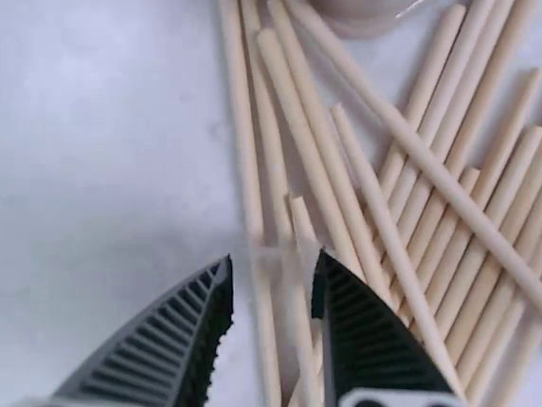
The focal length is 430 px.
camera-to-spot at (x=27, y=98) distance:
141mm
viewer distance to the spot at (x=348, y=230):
145mm
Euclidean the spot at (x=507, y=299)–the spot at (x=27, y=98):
174mm
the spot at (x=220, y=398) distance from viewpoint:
159mm
